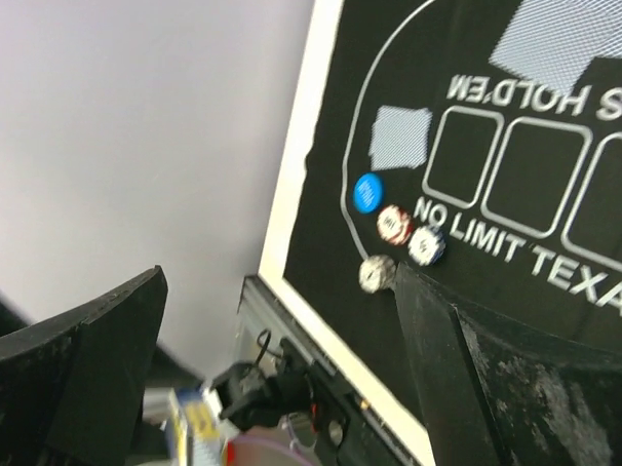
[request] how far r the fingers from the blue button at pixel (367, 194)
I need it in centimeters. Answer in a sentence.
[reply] The blue button at pixel (367, 194) lies roughly 39.7 cm from the fingertips.
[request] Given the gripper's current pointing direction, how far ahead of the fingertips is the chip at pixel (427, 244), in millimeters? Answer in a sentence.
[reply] The chip at pixel (427, 244) lies ahead of the gripper tips, along the gripper axis, by 179 mm.
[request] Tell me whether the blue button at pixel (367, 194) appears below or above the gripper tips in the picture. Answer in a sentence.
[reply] The blue button at pixel (367, 194) appears above the gripper tips in the picture.
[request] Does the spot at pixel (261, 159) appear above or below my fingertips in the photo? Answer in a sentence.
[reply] The spot at pixel (261, 159) appears above the fingertips in the photo.
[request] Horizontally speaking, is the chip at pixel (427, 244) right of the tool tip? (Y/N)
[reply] Y
